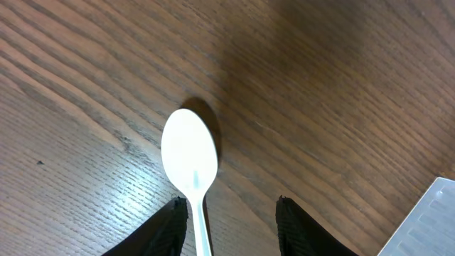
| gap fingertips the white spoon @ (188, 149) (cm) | 7.3 |
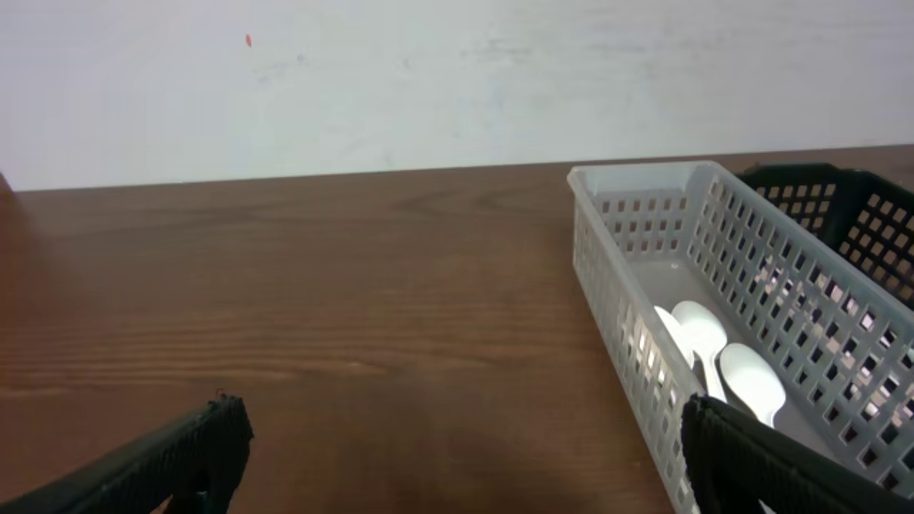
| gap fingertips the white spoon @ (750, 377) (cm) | 27.5 |
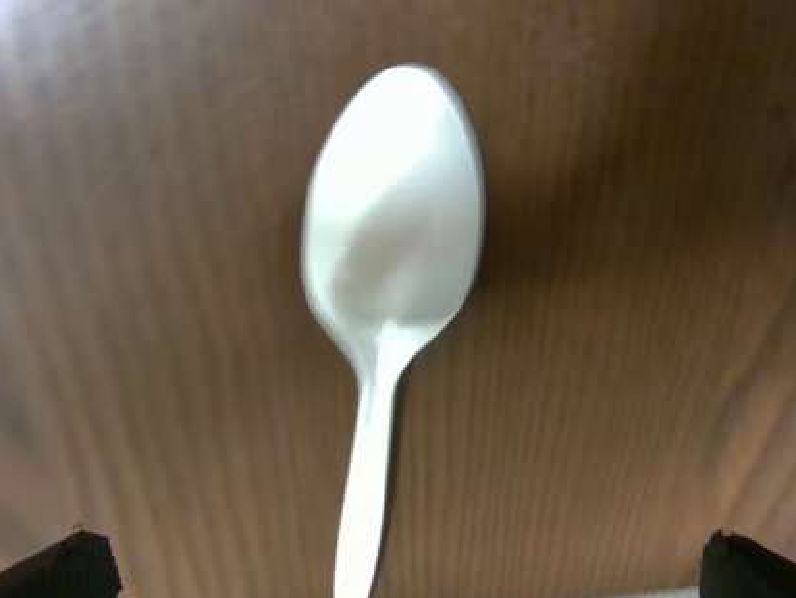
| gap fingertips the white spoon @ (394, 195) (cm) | 7.3 |
